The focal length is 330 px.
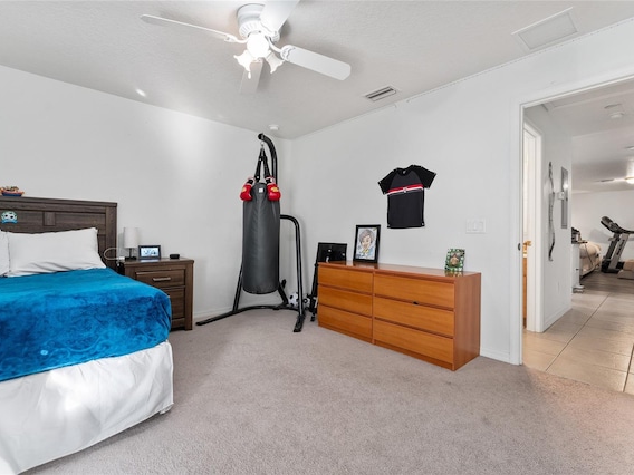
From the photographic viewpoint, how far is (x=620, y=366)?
2545mm

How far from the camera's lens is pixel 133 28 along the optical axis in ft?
7.68

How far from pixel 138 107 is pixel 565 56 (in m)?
3.96

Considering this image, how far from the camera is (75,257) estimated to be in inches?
112

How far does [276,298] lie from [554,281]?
3.61m

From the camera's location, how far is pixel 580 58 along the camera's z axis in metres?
2.25

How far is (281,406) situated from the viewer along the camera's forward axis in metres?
2.02

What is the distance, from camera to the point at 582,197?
1000cm

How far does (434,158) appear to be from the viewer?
3.16 m

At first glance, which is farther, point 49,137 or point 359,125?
point 359,125

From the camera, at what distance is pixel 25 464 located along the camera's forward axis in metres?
1.49

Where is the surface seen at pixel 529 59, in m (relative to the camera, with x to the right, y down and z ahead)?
(1.66, -1.39, 2.51)

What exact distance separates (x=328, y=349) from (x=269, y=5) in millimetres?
2562

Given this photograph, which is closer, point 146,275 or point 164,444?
point 164,444

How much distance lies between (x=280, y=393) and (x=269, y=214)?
1.87 metres

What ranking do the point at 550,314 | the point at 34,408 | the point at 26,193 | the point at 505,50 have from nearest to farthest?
1. the point at 34,408
2. the point at 505,50
3. the point at 26,193
4. the point at 550,314

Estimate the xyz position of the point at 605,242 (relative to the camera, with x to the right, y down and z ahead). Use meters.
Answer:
(8.73, 0.15, 9.61)

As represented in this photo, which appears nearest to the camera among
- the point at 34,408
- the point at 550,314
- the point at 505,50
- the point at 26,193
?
the point at 34,408

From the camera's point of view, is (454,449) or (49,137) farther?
(49,137)

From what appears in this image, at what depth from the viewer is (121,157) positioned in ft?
11.8

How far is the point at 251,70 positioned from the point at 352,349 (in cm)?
239

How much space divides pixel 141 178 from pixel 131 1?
6.54 ft

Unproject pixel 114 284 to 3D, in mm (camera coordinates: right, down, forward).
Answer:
(-1229, 289, 2076)
